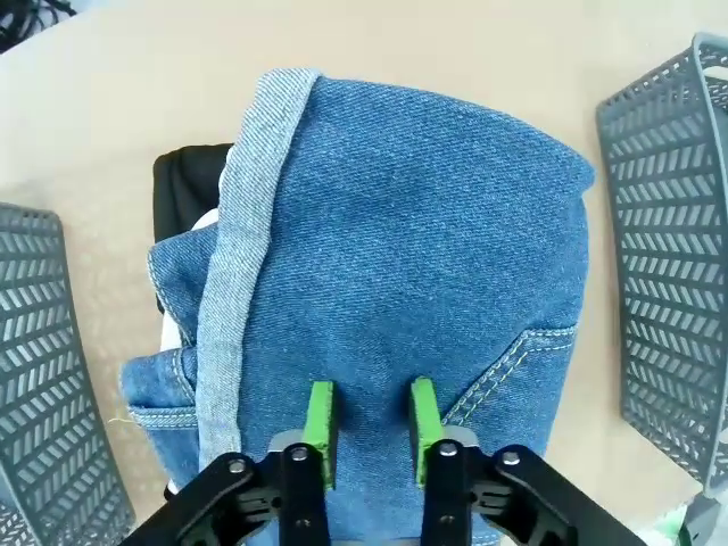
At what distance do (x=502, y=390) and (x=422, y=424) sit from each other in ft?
0.138

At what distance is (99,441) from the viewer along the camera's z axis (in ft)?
0.847

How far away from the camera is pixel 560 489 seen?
0.267 feet

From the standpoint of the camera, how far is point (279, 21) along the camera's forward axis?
254 mm

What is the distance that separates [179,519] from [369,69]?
27.5 cm

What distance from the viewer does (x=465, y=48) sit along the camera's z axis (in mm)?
263

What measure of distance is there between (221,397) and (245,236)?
0.059 m

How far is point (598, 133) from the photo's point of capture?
0.903 ft

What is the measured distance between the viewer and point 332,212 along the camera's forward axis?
117mm

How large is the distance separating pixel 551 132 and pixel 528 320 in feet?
0.679

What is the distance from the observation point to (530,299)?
0.126 m

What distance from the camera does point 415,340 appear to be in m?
0.129

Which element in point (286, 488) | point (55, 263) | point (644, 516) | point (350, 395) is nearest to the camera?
point (286, 488)

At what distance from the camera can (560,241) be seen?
0.120m

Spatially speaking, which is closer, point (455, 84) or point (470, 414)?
point (470, 414)

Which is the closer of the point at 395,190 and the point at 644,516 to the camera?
the point at 395,190

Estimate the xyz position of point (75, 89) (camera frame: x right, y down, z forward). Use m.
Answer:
(-0.228, -0.148, 0.247)

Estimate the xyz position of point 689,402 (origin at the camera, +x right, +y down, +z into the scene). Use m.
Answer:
(0.221, 0.086, 0.203)

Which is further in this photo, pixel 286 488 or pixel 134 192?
pixel 134 192

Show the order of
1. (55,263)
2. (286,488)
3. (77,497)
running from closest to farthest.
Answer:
(286,488)
(77,497)
(55,263)

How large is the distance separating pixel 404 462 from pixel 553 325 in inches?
2.97

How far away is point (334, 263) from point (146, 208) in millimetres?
206

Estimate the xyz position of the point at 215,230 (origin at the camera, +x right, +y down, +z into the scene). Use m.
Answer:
(-0.053, -0.016, 0.142)
